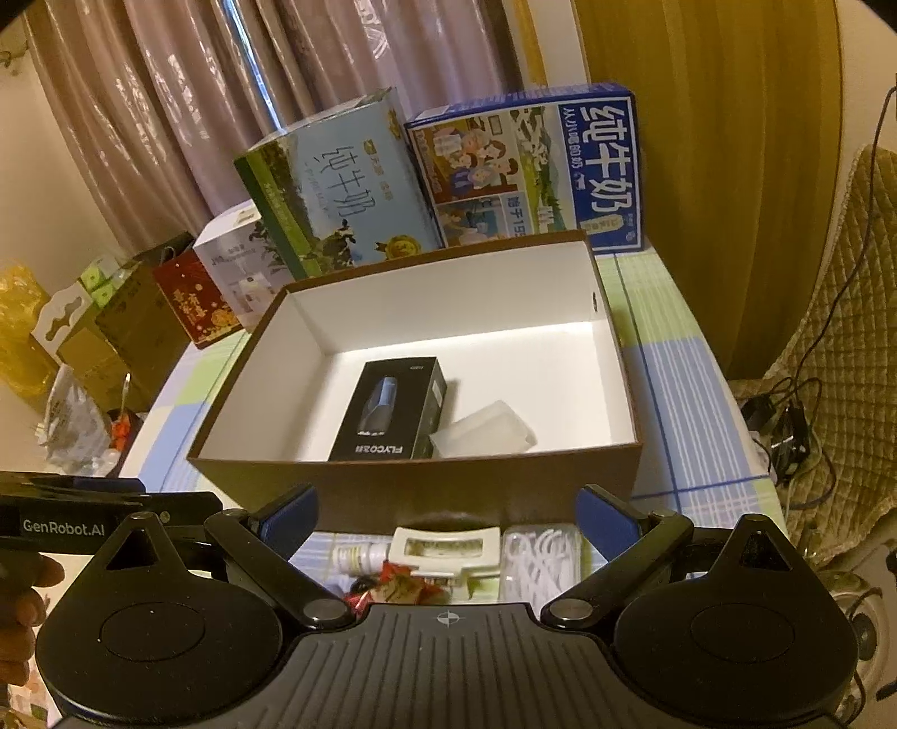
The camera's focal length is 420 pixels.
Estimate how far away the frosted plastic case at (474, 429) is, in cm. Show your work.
True size ≈ 8.6 cm
Opposite edges: (432, 434), (527, 425)
Size in pixels = √((527 - 432)² + (434 - 425)²) = 95 px
Distance = focal length · true size / size in pixels = 420 · 8.6 / 95 = 38.0 cm
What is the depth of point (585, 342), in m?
0.43
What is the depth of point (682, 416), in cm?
34.2
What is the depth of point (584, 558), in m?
0.29
